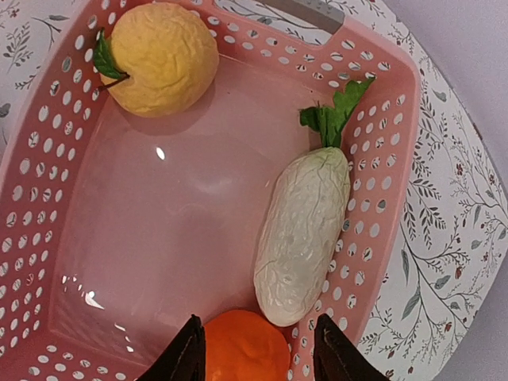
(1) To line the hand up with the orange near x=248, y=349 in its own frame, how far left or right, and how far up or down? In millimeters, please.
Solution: Go 6 mm left and 68 mm down.
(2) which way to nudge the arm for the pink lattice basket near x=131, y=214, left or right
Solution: Left!
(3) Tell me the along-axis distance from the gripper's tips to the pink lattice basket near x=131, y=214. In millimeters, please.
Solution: Estimated 93 mm.
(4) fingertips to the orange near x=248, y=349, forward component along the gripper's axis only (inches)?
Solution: Looks like 1.2 in.
